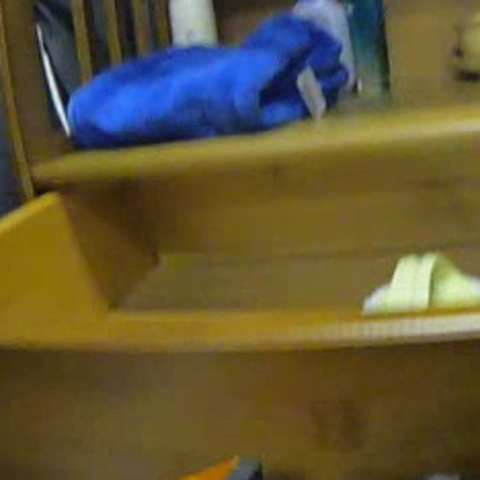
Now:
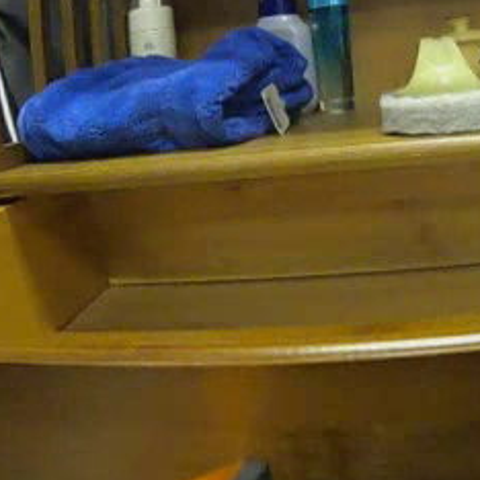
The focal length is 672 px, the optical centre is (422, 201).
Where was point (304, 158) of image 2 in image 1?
[338, 144]
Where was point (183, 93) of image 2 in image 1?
[222, 83]
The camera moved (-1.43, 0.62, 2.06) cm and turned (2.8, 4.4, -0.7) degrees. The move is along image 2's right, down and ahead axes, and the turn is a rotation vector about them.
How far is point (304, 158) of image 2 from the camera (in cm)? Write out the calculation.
Same point in image 1: (338, 144)
Lens distortion: too large to triangulate
Depth ≈ 36.2 cm
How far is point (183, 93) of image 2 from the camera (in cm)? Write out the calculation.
Same point in image 1: (222, 83)
Lens distortion: too large to triangulate
Depth ≈ 38.4 cm
